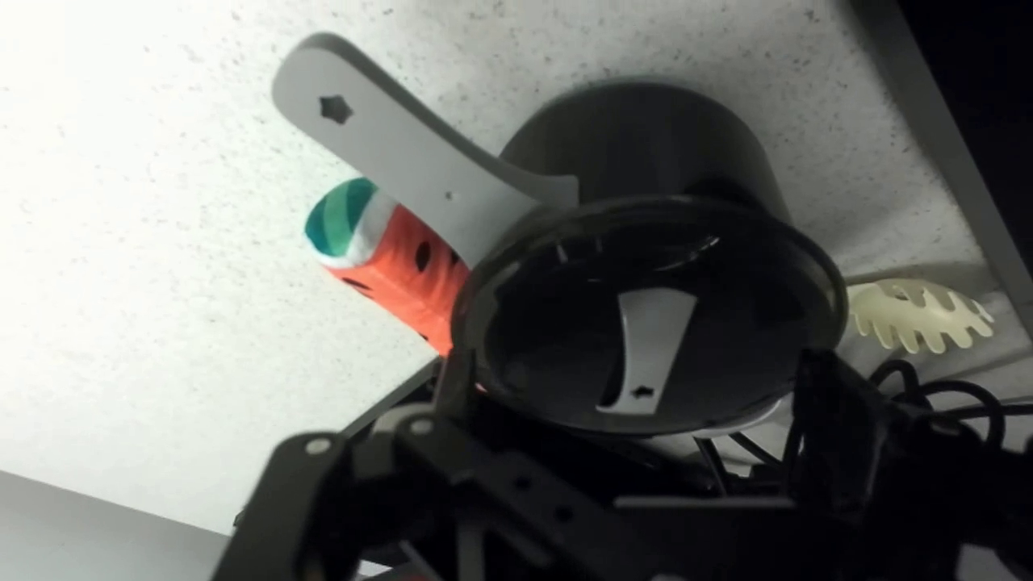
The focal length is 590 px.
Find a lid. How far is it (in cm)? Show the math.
Pixel: (582, 322)
Edges: (455, 315), (847, 315)
Apparent size = 847 - 455 = 392 px
Actual size ≈ 10.9 cm
Depth = focal length × actual size / apparent size = 590 × 10.9 / 392 = 16.4 cm
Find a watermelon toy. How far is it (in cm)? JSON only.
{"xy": [388, 273], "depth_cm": 19.6}
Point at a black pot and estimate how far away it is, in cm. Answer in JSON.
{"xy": [646, 146], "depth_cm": 17.8}
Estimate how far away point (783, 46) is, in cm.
19.1
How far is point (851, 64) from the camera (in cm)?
19.4
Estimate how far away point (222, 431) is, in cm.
43.8
